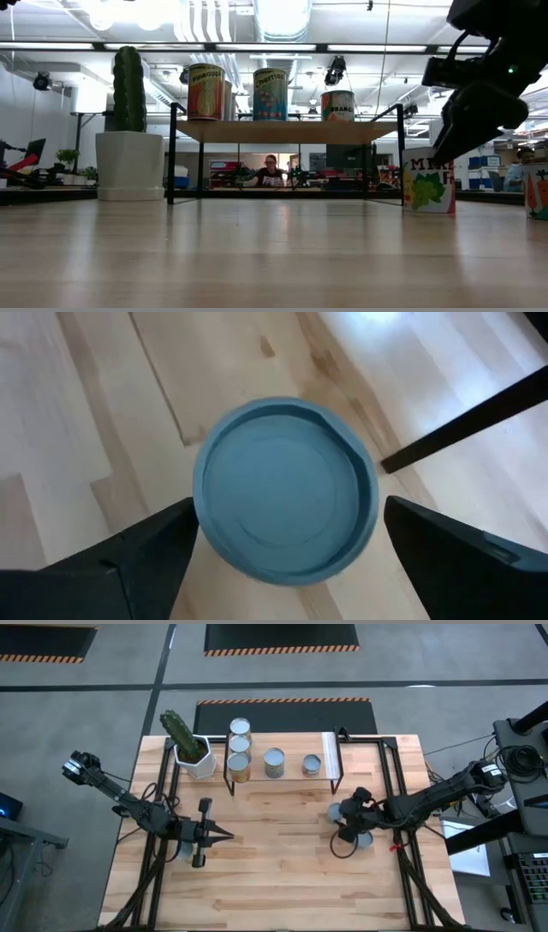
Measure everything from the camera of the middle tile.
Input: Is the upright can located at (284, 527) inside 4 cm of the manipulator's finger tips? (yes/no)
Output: Yes.
